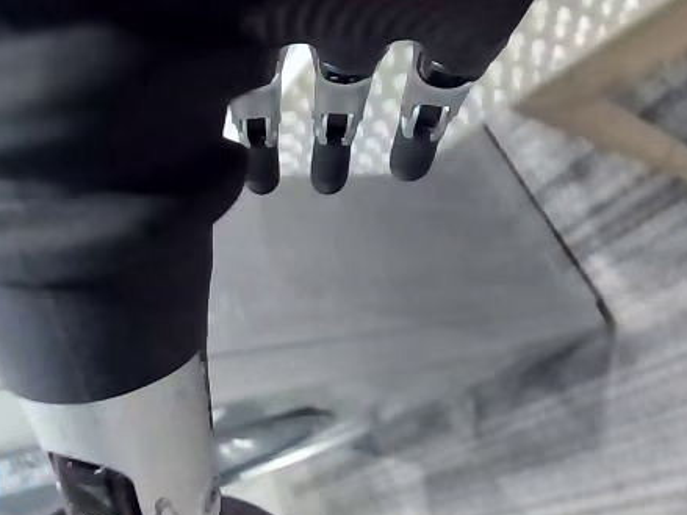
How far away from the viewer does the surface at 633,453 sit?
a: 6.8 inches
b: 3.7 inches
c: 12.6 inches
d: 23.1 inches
d

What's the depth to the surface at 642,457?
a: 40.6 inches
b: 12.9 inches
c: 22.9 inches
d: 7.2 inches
c

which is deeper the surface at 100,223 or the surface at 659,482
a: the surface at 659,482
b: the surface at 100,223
a

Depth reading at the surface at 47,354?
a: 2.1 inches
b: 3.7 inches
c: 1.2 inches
a

